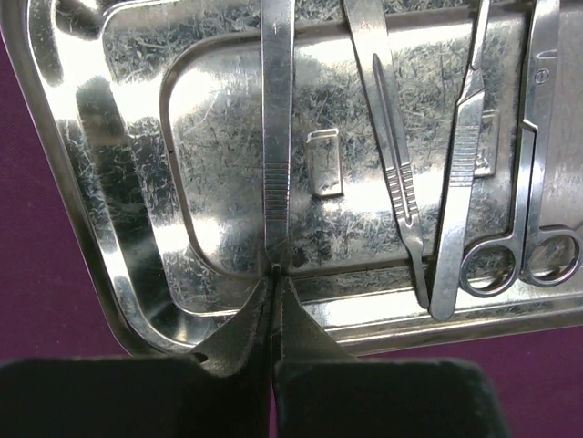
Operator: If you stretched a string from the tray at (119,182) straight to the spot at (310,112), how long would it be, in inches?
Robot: 2.9 inches
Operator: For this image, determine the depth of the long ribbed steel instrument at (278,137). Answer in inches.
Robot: 5.0 inches
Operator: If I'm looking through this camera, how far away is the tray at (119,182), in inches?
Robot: 5.2 inches
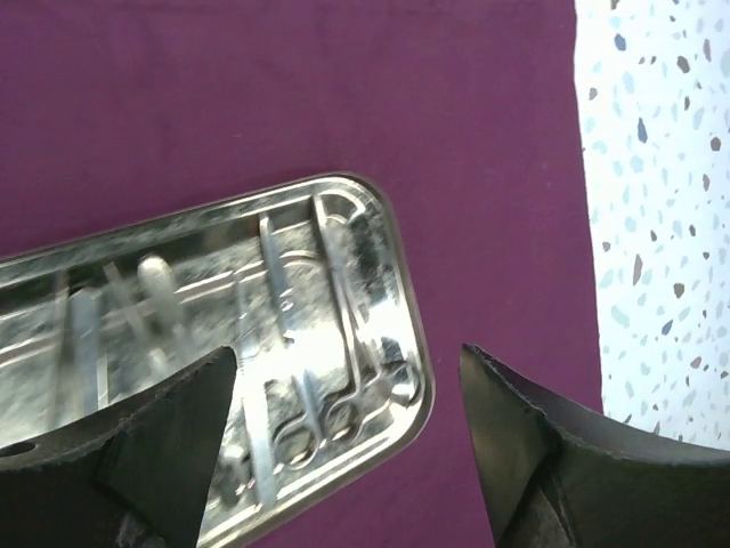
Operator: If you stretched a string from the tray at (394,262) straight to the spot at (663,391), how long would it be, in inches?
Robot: 13.0 inches
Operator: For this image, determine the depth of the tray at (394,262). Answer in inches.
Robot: 10.1 inches
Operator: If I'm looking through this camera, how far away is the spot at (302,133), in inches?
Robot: 8.9 inches
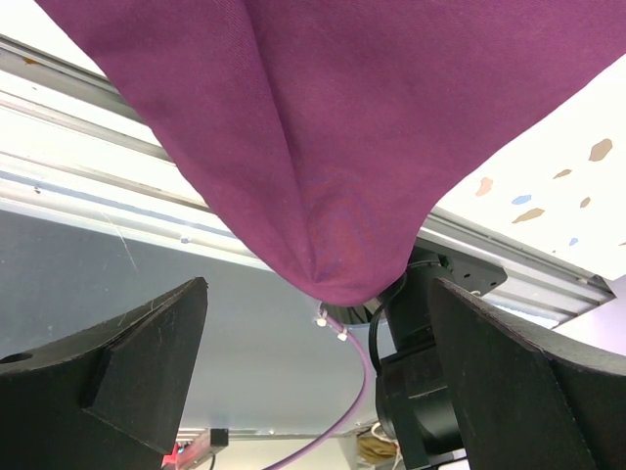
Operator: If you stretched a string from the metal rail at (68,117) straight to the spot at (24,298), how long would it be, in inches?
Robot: 6.7 inches
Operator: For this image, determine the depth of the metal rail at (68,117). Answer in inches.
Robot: 7.2 inches
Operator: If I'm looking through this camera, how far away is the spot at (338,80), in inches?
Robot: 7.5 inches
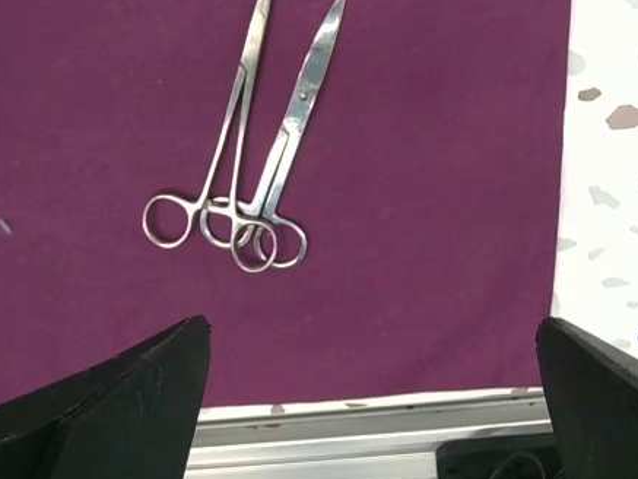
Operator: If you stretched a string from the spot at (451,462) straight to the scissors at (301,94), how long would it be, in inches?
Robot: 9.1 inches
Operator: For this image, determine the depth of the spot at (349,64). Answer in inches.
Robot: 10.2 inches
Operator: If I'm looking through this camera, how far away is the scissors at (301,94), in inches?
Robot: 10.4 inches
